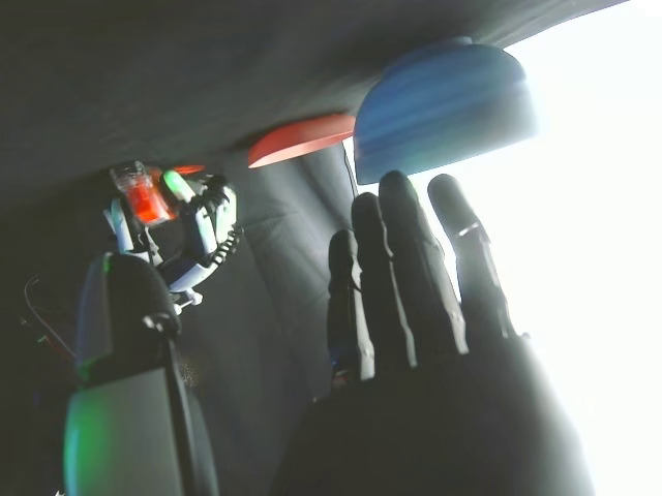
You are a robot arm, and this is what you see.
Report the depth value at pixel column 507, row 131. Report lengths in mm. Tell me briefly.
181 millimeters.
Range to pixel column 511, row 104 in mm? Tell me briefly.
181 millimeters from the camera.
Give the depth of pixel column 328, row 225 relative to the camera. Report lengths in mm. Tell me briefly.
Maybe 737 millimeters.
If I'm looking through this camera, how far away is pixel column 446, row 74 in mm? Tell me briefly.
It's about 185 millimeters away.
